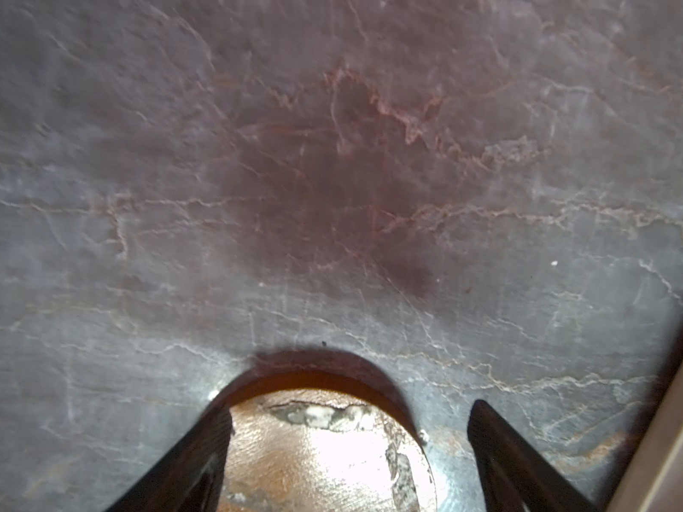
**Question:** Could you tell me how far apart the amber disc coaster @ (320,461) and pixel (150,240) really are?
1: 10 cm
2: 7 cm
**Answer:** 1

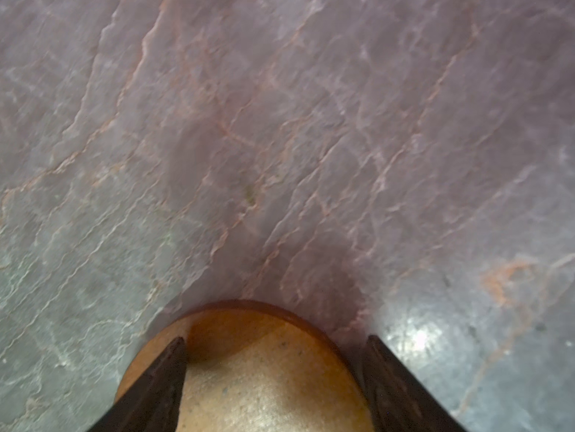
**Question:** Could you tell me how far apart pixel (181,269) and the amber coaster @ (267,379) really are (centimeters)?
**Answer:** 6 cm

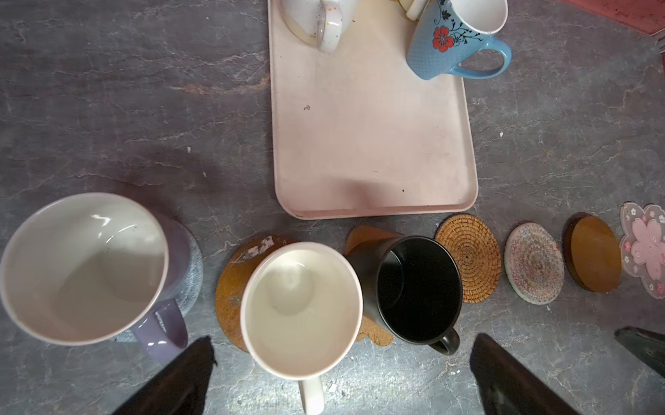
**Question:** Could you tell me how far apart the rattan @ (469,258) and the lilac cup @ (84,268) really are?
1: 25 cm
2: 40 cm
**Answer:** 2

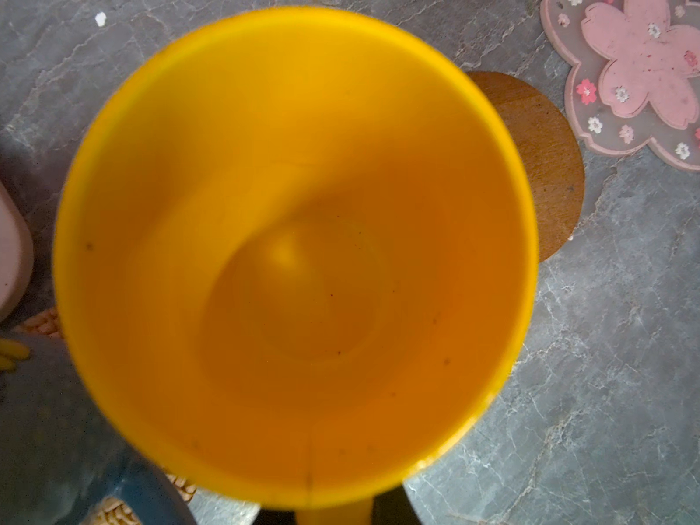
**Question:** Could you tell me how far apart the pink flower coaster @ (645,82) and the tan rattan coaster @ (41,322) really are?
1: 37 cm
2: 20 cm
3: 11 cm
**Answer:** 1

